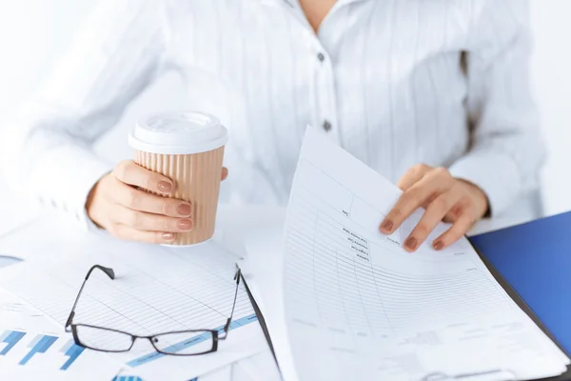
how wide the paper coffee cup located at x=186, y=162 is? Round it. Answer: About 8 cm
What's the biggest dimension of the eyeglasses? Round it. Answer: About 13 cm
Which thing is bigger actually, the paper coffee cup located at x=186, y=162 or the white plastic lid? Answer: The paper coffee cup
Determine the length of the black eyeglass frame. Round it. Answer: About 14 cm
